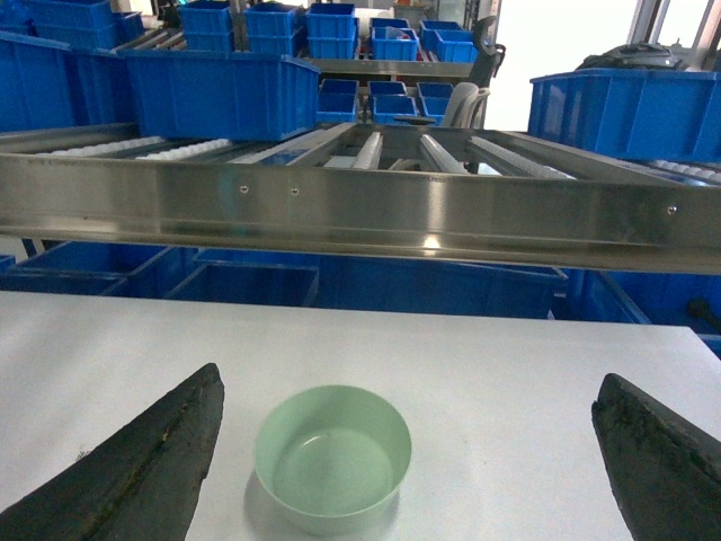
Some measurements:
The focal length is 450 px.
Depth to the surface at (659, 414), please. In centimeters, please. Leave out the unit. 8.1
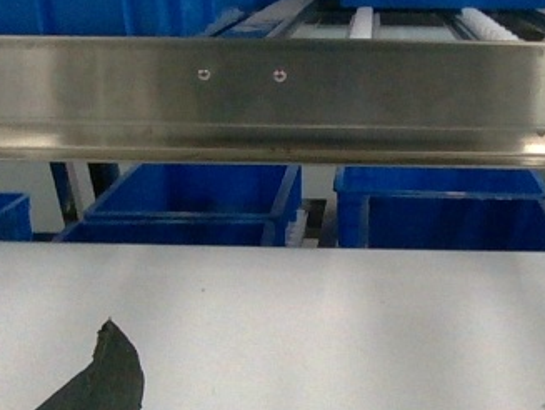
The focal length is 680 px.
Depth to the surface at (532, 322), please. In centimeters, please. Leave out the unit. 49.3
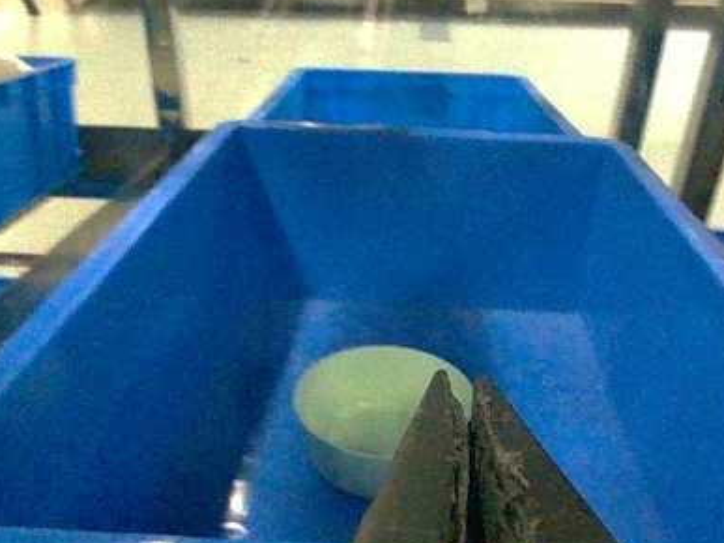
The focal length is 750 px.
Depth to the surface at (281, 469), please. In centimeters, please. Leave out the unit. 51.6
